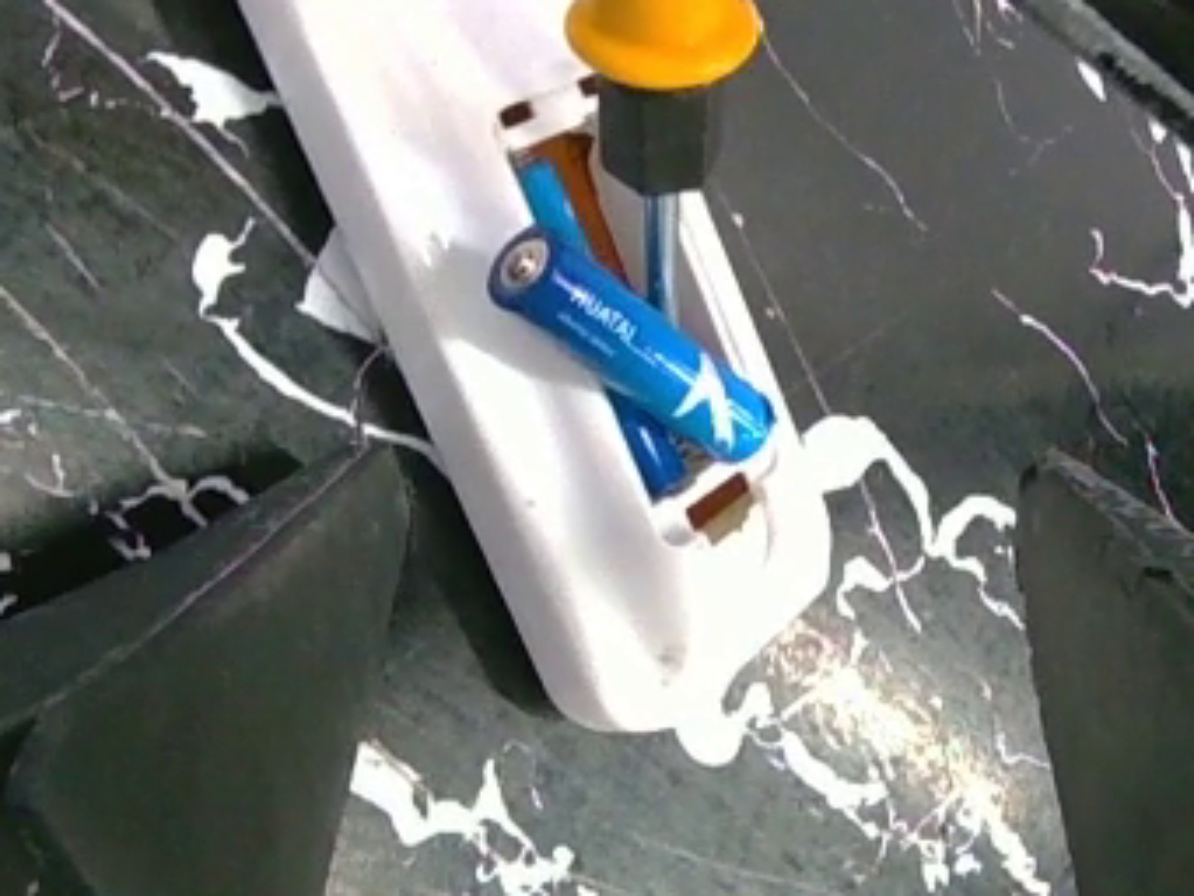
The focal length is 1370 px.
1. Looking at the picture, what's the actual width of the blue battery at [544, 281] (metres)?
0.010 metres
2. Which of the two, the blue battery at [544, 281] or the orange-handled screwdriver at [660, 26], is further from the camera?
the blue battery
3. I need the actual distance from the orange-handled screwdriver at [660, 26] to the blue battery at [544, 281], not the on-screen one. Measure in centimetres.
3.8 centimetres
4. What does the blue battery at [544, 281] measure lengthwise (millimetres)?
40 millimetres
